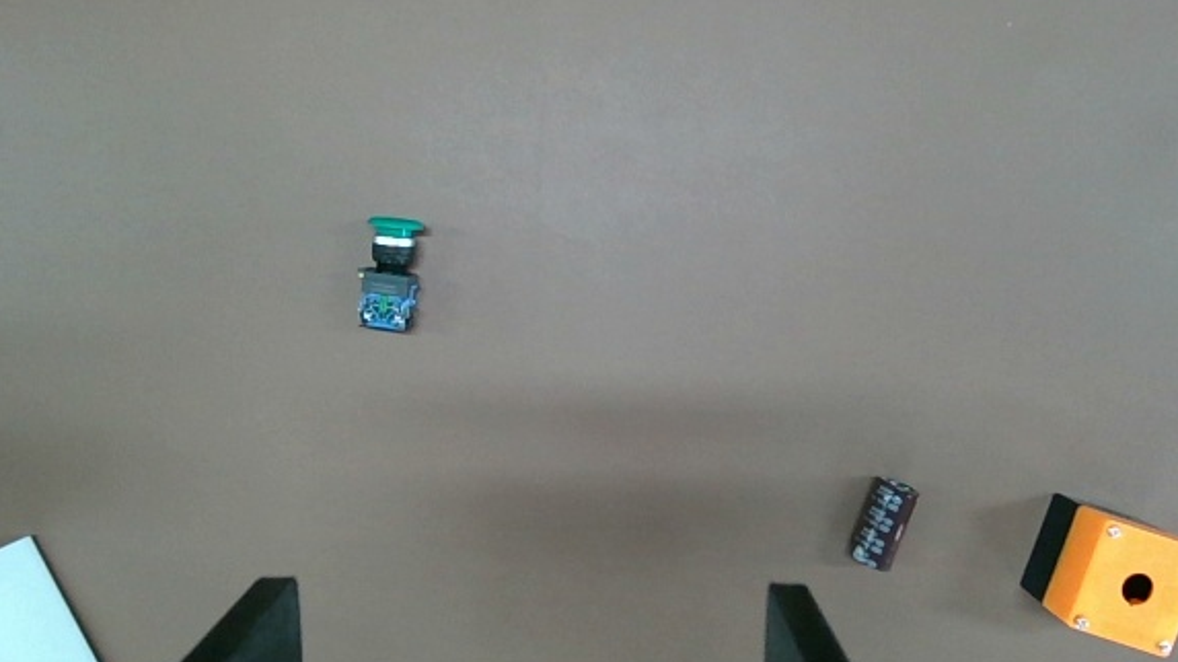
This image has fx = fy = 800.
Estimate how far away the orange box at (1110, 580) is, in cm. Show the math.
Real size ≈ 8.2 cm
Edge pixels: (1090, 634), (1133, 521)
Size in pixels = √((1133 − 1090)² + (634 − 521)²) = 121 px
Depth = focal length × real size / size in pixels = 800 × 8.2 / 121 = 54.2 cm
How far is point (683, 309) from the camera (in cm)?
57.9
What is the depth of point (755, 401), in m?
0.582
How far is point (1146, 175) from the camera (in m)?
0.565
